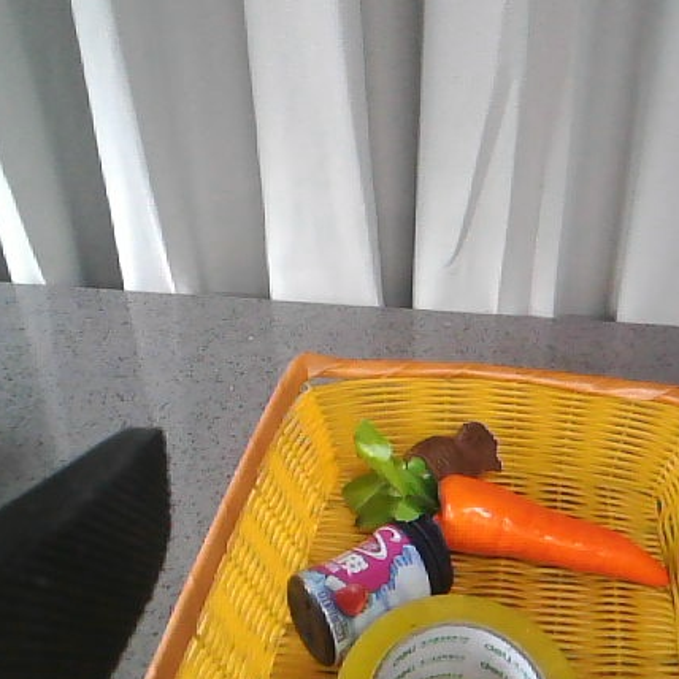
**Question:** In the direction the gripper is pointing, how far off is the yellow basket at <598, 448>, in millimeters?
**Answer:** 352mm

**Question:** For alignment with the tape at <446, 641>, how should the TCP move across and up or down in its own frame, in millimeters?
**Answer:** right: 2mm, down: 216mm

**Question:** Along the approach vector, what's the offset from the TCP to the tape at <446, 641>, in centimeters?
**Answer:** 19.8cm

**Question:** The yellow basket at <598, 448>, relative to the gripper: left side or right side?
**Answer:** right

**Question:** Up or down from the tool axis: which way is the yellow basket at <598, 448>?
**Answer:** down

